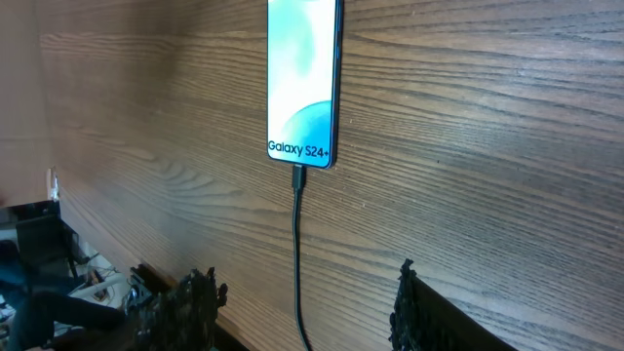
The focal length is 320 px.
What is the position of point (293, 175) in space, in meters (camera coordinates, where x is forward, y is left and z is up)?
(0.297, 0.014, -0.001)

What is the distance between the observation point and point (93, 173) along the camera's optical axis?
23.88 inches

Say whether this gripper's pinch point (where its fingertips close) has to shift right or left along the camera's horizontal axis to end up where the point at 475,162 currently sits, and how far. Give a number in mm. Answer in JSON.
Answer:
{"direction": "right", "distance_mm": 111}

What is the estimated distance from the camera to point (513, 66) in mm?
189

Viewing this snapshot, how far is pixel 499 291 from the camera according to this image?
0.214 metres

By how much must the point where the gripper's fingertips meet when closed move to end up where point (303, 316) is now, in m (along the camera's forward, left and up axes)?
(0.231, 0.006, -0.112)

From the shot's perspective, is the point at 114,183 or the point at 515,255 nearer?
the point at 515,255

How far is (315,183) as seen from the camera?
29.1 centimetres

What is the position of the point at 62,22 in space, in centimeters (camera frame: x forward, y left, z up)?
(58.1, 45.7, 28.0)

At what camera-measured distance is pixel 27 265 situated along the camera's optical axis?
2537 millimetres

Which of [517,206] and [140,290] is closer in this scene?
[517,206]

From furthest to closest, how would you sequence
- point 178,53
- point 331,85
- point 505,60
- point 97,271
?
point 97,271 > point 178,53 > point 331,85 > point 505,60

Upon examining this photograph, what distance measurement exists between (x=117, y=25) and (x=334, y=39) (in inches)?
15.32

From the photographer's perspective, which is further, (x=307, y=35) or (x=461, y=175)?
(x=307, y=35)

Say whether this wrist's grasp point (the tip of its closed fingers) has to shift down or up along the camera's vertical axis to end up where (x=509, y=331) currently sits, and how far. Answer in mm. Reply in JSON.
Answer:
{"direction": "down", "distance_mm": 73}

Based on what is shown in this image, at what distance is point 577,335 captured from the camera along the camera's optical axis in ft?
0.628

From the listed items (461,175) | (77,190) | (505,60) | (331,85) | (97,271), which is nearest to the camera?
(505,60)

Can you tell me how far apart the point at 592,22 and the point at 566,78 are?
2.9 centimetres

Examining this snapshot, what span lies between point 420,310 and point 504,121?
167mm

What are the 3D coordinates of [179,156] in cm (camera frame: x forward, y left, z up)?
(41.7, 17.1, 2.3)

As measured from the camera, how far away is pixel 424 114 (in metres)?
0.224

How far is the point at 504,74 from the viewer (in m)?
0.192

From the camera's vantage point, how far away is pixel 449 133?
217 mm

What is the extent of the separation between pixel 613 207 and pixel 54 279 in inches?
135.74

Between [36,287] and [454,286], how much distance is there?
10.705 ft

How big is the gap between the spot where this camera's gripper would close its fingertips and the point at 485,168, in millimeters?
166

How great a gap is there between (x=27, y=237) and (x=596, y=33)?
12.021 ft
